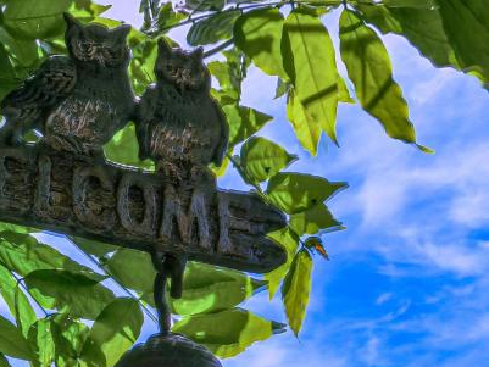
### Figure out the length of the metal owl figurine located at 76,92. Answer in inches. Return JSON.
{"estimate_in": 3.3}

### Can u tell how long the vine leaf located at 374,77 is
Answer in inches. Return JSON.
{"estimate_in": 3.4}

